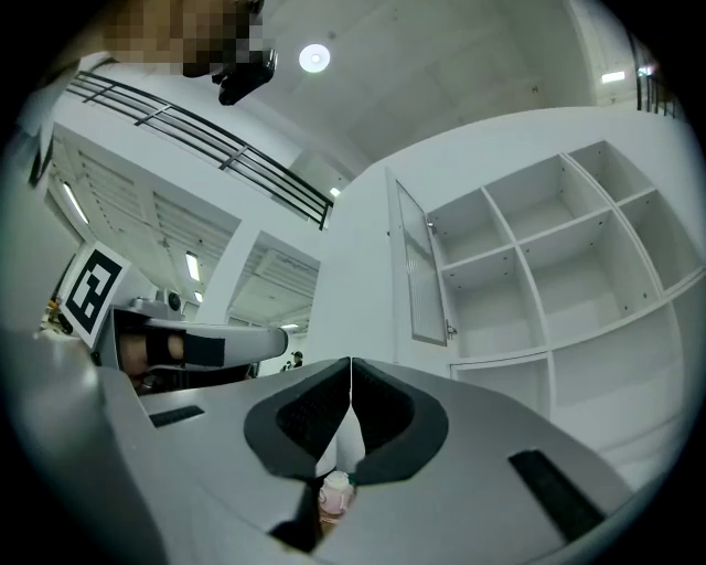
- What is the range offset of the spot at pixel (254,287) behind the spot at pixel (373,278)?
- Approximately 1.861 m
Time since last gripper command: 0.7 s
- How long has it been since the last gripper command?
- 0.7 s
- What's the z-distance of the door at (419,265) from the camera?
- Approximately 0.433 m
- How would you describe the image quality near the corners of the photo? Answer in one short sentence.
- The corners are black because of the round fisheye view.
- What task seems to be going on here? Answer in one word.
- Grasping
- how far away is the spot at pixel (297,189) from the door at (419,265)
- Approximately 2.493 m
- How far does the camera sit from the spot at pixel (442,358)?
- Approximately 0.384 m
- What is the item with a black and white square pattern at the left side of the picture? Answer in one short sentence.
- It is a printed square marker, like those used for tracking.
